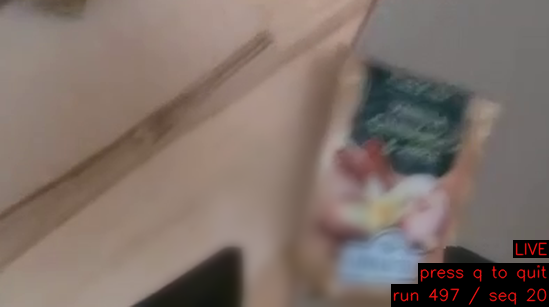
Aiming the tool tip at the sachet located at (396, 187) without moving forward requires 1.7cm right and 1.1cm up.
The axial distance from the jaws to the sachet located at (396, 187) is 2.9cm.
